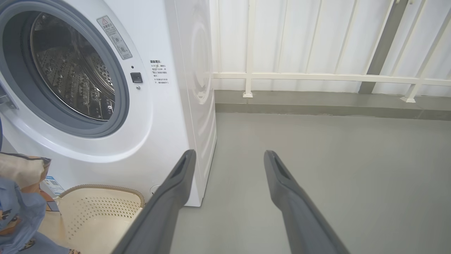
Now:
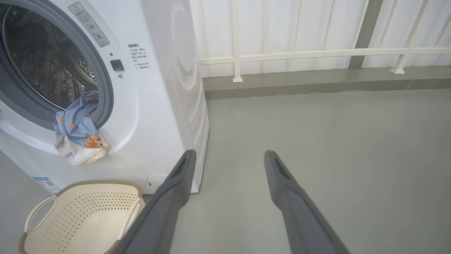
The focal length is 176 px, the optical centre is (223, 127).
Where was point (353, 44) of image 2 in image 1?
[365, 71]
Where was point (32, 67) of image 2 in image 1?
[52, 69]
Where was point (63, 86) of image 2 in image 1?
[79, 88]
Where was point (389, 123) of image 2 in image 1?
[398, 153]
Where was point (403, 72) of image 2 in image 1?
[414, 101]
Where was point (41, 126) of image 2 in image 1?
[54, 127]
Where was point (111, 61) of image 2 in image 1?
[131, 73]
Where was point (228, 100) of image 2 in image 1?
[237, 114]
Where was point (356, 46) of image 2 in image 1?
[367, 72]
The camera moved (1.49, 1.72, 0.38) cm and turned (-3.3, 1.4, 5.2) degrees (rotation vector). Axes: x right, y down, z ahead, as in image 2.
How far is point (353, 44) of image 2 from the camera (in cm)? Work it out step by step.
Same point in image 1: (365, 71)
Lens distortion: too large to triangulate
Depth ≈ 103.5 cm
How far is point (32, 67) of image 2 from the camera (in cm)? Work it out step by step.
Same point in image 1: (52, 69)
Lens distortion: too large to triangulate
Depth ≈ 46.9 cm
